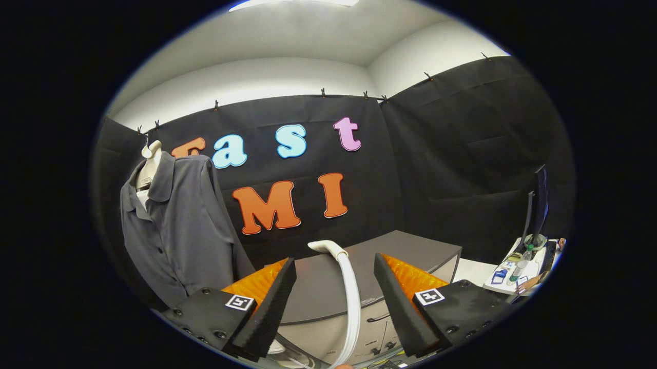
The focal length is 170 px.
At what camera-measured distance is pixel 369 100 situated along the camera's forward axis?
4.367 feet

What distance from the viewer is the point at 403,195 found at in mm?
1283

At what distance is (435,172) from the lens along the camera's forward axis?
1.015 metres

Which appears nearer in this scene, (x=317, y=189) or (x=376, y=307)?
(x=376, y=307)

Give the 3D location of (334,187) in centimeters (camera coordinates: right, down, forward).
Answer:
(1.4, -2.7, 115.2)

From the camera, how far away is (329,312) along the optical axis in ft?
0.778

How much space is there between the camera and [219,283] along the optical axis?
0.811 feet

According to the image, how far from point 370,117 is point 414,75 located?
738mm

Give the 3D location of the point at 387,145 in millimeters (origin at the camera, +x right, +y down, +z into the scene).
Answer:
(464, -441, 1324)

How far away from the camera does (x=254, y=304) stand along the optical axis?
0.212ft

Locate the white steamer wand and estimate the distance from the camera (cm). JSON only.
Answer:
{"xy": [349, 287], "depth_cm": 29.6}

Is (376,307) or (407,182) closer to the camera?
(376,307)

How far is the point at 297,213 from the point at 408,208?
0.856m

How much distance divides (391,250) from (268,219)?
2.550ft

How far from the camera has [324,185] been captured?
3.696ft

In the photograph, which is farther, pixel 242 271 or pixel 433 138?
pixel 433 138

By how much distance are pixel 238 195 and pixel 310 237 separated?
0.563 meters

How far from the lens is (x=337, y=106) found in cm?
119.9
